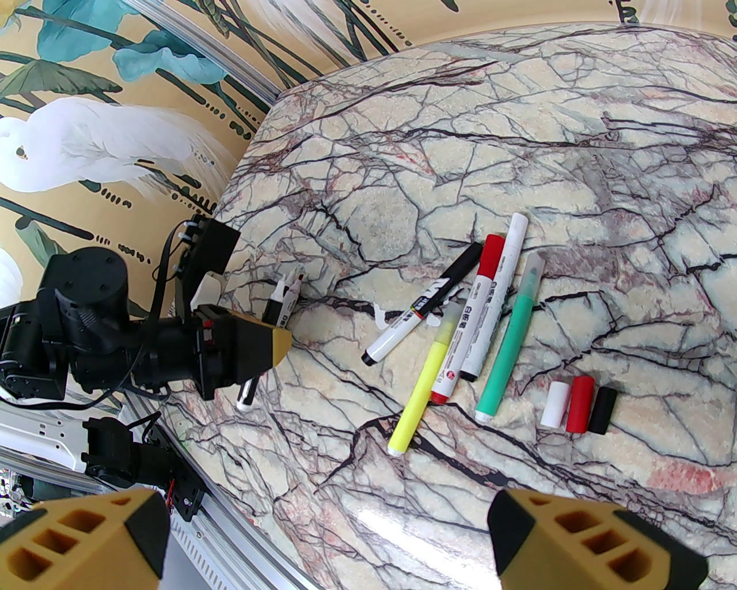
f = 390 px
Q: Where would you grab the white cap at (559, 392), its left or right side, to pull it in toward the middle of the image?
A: left
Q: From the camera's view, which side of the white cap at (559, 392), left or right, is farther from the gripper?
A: right
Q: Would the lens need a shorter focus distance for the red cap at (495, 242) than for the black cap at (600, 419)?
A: no
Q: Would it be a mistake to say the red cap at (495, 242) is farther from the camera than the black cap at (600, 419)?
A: no
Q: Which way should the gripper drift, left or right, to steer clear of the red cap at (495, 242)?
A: left
